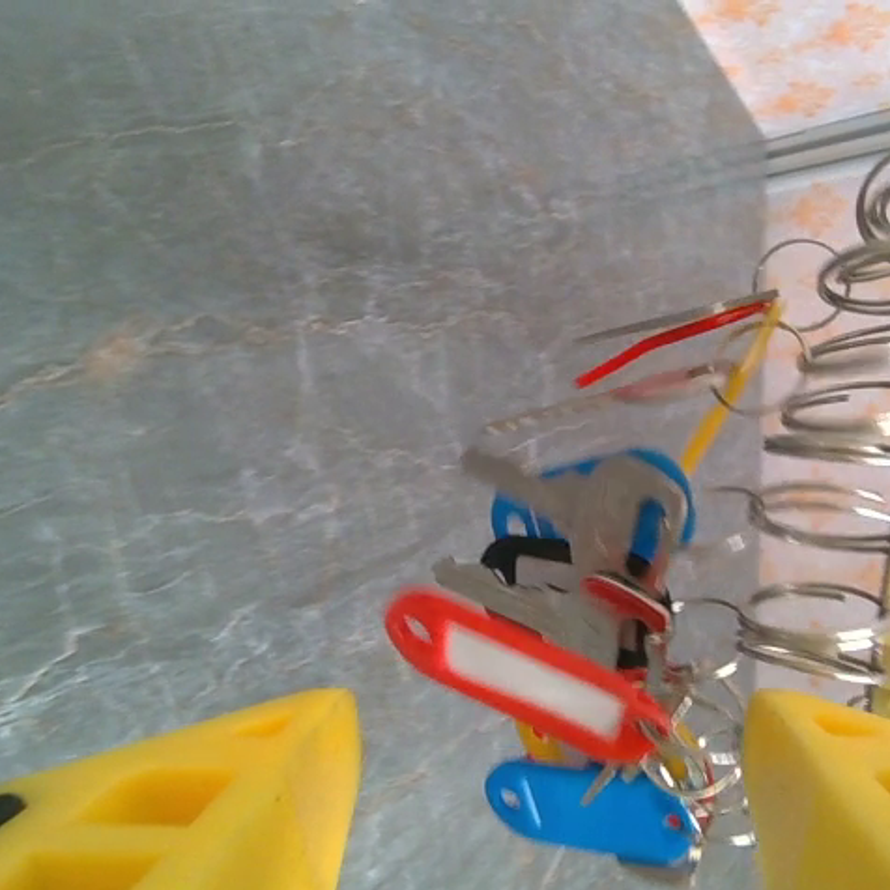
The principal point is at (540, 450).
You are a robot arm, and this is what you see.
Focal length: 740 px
Position of the blue tag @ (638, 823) w.r.t. the fingertips, camera axes x right, y down, z forward, in cm. -> (1.9, 4.4, 6.1)
What translation, in cm, carries the fingertip point onto the red-tagged key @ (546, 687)? Express it along the camera axes: x right, y down, z forward. -> (0.0, 0.5, 2.9)
